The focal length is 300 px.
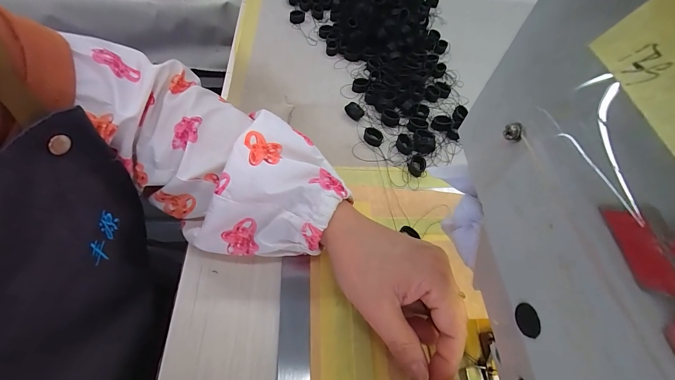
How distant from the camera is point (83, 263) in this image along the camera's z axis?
18.1cm

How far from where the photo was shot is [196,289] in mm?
229

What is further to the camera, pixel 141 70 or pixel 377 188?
pixel 377 188

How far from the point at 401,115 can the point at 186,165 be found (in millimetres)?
222

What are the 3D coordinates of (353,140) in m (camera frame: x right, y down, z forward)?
(0.017, -0.051, 0.310)

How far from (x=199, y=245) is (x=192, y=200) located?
0.143ft

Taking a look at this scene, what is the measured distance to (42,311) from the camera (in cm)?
15.5

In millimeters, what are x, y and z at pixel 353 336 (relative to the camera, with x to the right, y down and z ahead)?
(12, 105, 215)

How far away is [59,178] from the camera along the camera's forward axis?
0.172 meters

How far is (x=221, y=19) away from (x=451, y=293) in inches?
24.52

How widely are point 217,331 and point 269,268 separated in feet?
0.185

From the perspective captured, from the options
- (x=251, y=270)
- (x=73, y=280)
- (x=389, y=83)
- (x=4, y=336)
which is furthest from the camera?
(x=389, y=83)

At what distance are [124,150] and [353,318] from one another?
207 millimetres

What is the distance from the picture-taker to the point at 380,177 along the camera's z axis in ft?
0.963

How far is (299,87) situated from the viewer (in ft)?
1.175

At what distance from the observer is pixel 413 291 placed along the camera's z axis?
18.6 centimetres

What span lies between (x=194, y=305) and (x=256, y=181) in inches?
4.26

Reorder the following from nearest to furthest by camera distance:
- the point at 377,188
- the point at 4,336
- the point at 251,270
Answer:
the point at 4,336 → the point at 251,270 → the point at 377,188

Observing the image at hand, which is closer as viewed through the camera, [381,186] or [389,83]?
[381,186]

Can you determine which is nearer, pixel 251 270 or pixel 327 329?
pixel 327 329

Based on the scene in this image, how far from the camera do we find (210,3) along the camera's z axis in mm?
586

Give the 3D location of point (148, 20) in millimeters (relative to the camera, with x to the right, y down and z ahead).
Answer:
(-361, -325, 579)

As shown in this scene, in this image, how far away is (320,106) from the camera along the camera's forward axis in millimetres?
343
